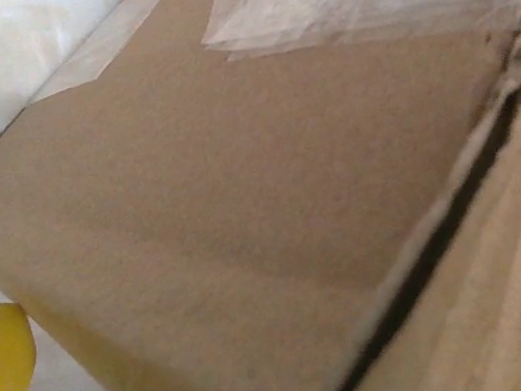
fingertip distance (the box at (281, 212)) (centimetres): 3.7
